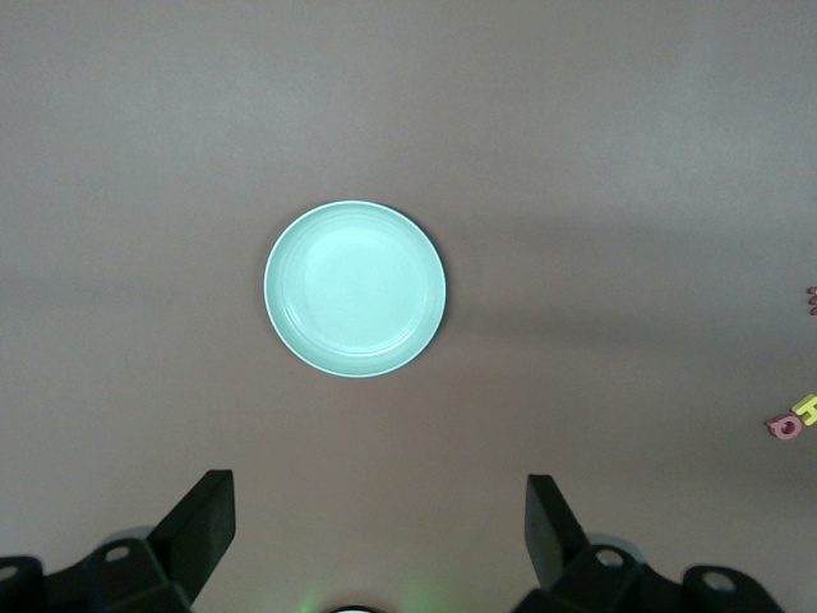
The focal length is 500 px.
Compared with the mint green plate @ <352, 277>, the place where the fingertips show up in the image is lower.
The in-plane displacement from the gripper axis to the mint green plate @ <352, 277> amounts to 0.057 metres left and 0.066 metres up.
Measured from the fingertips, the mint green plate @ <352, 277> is 0.411 metres away.
